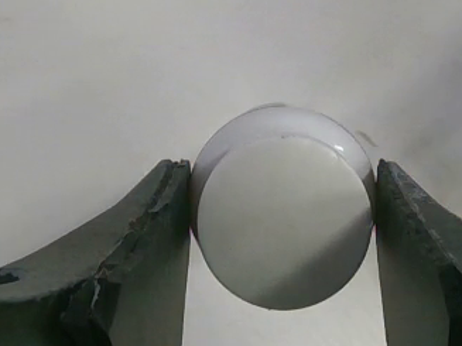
I need the width of the round white cap.
Answer:
4.1cm
Depth of the round white cap from the viewer?
Answer:
12.3cm
